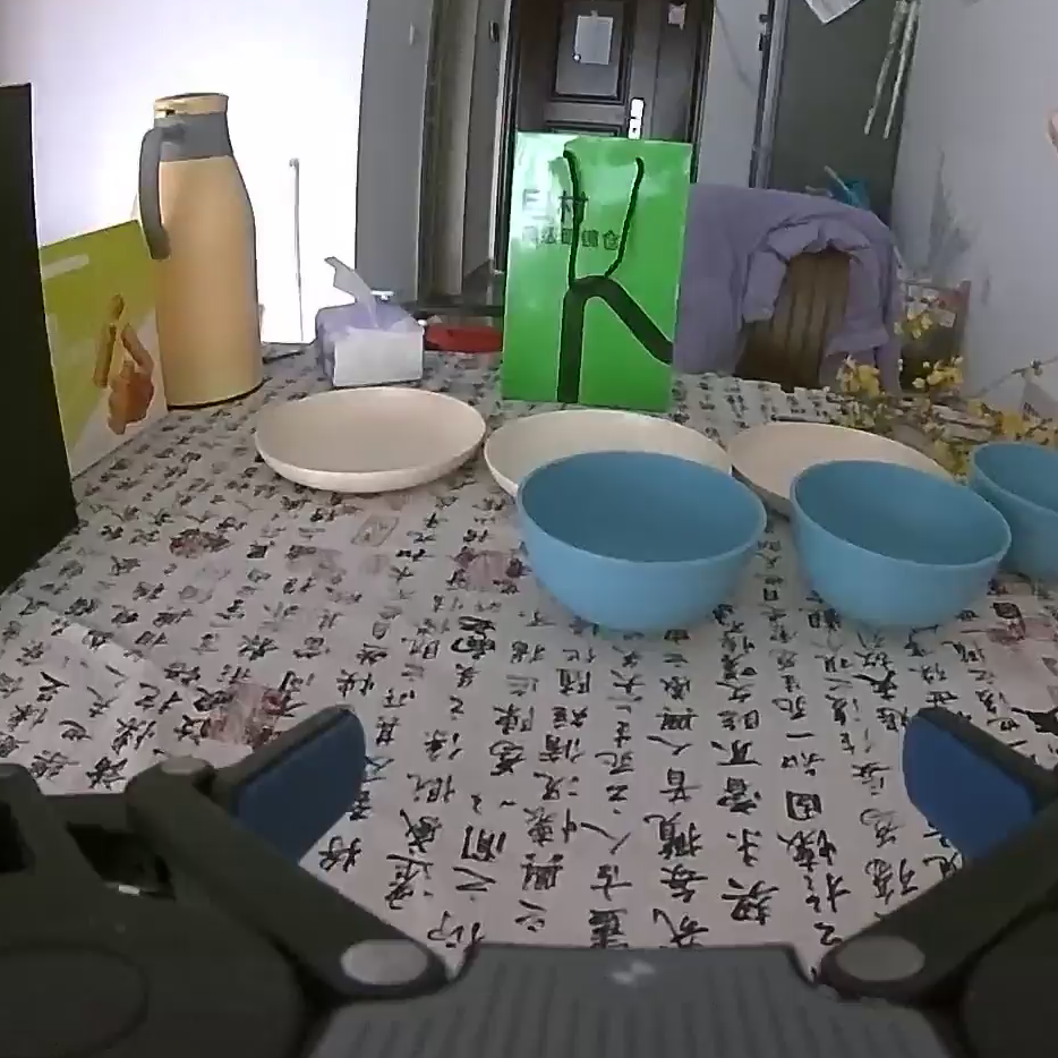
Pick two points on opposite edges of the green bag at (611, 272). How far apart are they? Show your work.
Real span ≈ 17.9 cm
Edge pixels: (506, 264), (679, 278)
Apparent span = √((679 - 506)² + (278 - 264)²) = 174 px
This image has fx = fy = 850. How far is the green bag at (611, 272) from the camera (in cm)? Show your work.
Depth = focal length · real span / apparent span = 850 · 17.9 / 174 = 87.4 cm
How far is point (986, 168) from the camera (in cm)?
223.6
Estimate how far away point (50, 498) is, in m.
0.53
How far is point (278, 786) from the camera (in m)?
0.10
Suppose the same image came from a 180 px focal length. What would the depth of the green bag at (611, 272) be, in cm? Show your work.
Depth = focal length · real span / apparent span = 180 · 17.9 / 174 = 18.5 cm
